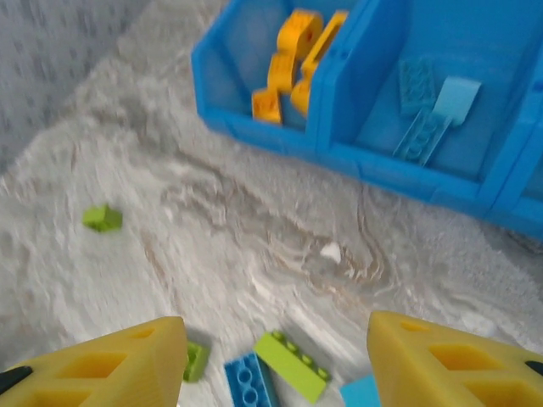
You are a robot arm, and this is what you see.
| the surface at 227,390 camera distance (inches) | 12 |
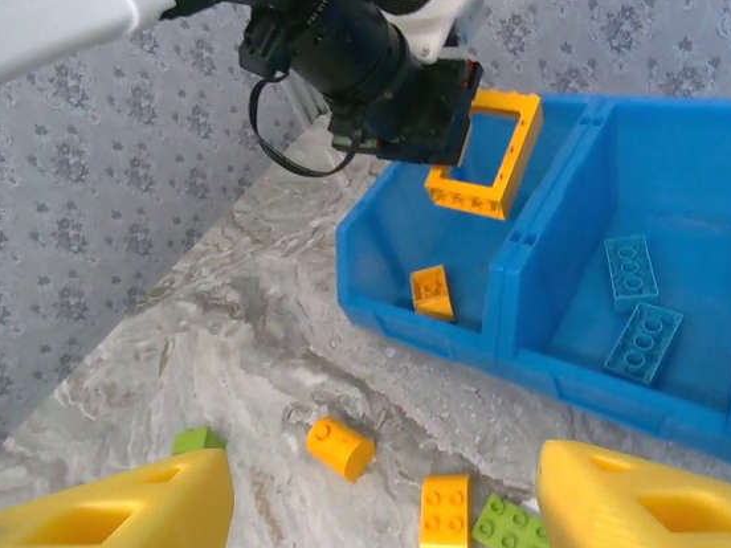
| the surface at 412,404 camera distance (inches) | 17 |
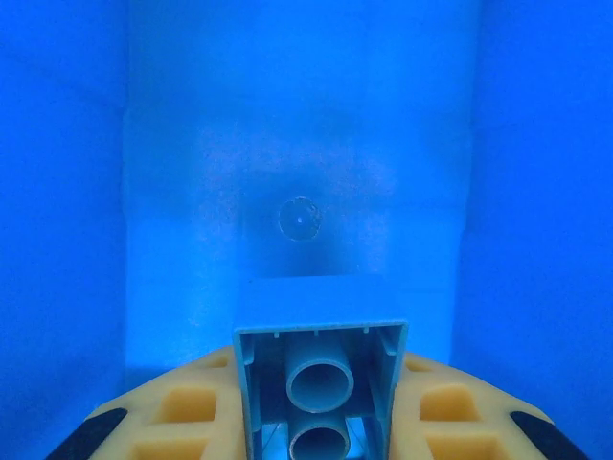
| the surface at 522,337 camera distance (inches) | 4 |
